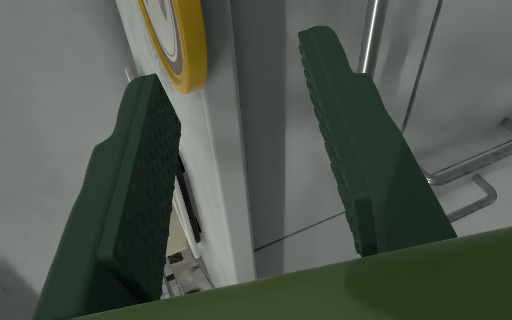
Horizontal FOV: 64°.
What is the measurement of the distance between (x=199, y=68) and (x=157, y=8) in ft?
0.15

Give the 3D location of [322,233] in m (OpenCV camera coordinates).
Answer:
(0.069, 0.076, 0.424)

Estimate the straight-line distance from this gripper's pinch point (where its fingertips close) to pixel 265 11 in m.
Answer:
0.09

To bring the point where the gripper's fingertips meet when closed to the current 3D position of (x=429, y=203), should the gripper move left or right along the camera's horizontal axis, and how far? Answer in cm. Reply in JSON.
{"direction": "right", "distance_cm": 3.6}

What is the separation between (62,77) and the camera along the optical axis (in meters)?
0.57

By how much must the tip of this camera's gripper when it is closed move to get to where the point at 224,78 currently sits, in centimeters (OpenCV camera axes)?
(-0.8, -0.8, 6.2)

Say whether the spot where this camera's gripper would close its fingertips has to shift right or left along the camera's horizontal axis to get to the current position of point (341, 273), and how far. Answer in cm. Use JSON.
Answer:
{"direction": "right", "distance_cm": 1.8}

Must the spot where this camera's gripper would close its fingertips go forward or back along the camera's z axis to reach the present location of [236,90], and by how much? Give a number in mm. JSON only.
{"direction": "forward", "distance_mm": 71}

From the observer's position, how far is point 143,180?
99mm

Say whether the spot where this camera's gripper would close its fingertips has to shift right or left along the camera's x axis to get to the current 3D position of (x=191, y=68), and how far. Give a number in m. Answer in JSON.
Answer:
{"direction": "left", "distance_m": 0.018}

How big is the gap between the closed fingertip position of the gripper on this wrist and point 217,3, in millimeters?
49

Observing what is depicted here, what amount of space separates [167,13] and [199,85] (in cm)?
3.2

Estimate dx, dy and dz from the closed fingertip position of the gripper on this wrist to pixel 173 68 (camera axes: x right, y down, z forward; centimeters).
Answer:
(-3.4, -1.3, 6.2)

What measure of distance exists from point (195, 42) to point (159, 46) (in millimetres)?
80

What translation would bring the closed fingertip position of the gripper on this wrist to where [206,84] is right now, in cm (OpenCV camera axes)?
(-1.7, -0.5, 5.9)

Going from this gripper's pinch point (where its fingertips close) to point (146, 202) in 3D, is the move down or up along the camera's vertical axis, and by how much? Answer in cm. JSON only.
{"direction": "down", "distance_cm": 4.3}

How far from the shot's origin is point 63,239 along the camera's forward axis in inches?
3.30

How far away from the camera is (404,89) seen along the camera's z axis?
0.32 metres

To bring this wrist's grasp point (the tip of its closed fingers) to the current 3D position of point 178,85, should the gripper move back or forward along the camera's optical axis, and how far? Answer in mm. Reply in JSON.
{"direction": "forward", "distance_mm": 56}

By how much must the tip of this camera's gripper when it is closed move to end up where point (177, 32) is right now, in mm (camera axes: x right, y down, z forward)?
(-24, -18, 19)
